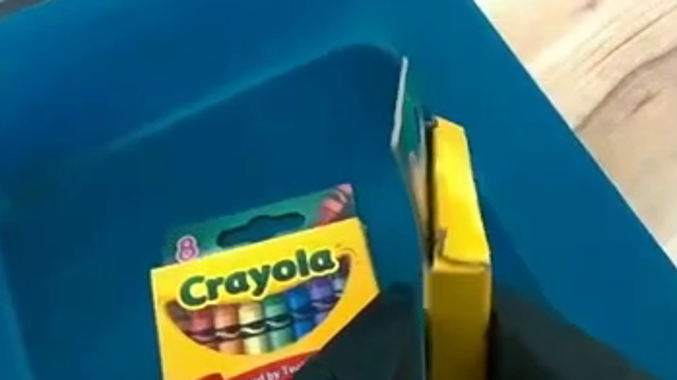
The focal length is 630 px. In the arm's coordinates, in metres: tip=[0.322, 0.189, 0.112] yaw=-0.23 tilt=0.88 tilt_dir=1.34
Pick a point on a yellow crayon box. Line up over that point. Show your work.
Yellow crayon box: pixel (456, 311)
Spot straight below the gripper: (449, 307)
Error right in the picture ~ -0.001 m
Error up in the picture ~ -0.006 m
Picture right, in the arm's axes = (cos(yaw), sin(yaw)) = (cos(-0.23), sin(-0.23)) = (0.974, -0.228)
Picture up, in the arm's axes = (-sin(yaw), cos(yaw)) = (0.228, 0.974)
Move = error right * picture right + error up * picture up = -0.001 * (0.974, -0.228) + (-0.006) * (0.228, 0.974) = (-0.002, -0.006) m
Target = tip + move = (0.322, 0.189) + (-0.002, -0.006) = (0.320, 0.183) m
Distance to move = sqrt((-0.002)**2 + (-0.006)**2) = 0.006 m
Already lined up (within 0.02 m)? 0.006 < 0.02, so yes
